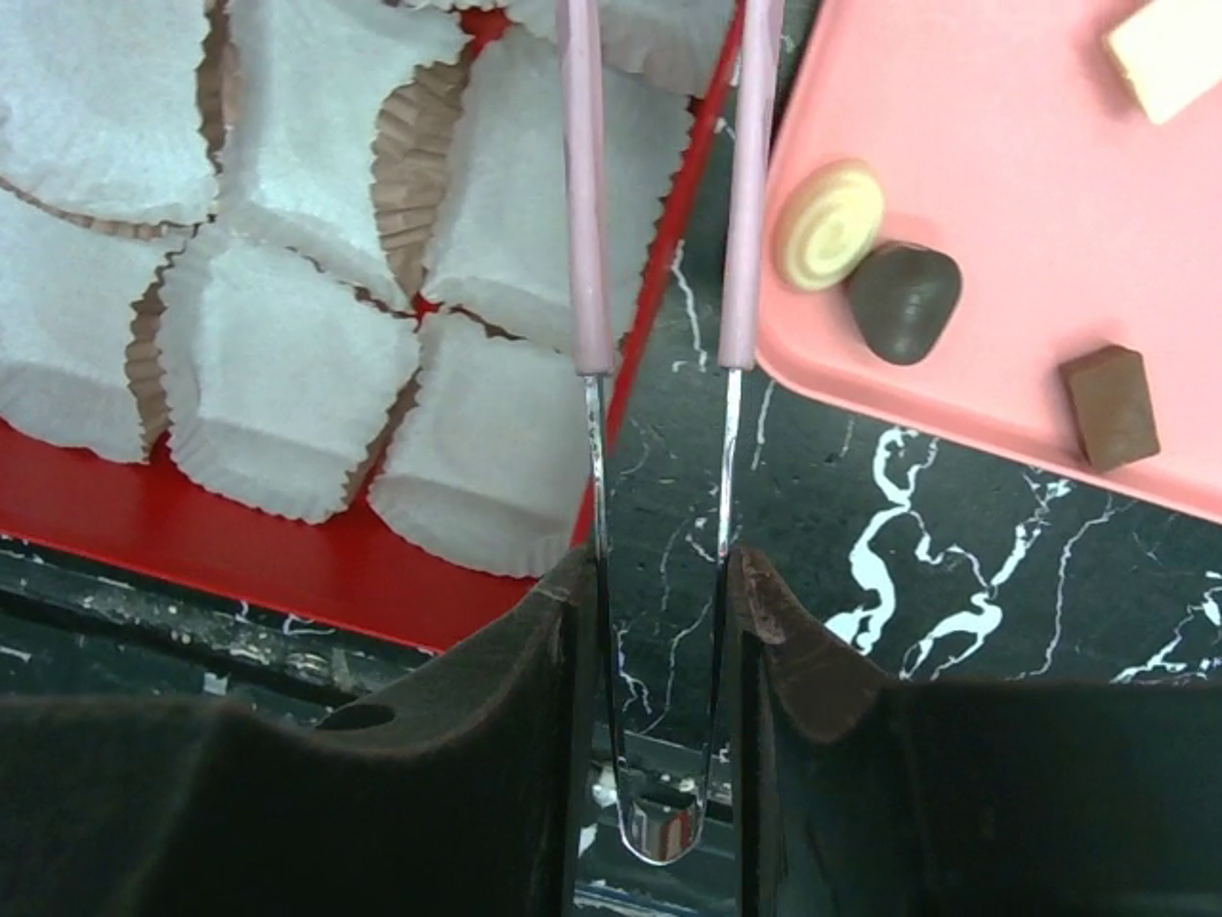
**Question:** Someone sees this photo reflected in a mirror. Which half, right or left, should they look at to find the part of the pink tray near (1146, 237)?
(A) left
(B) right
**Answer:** A

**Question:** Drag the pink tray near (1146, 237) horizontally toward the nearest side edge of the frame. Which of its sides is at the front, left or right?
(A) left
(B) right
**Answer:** B

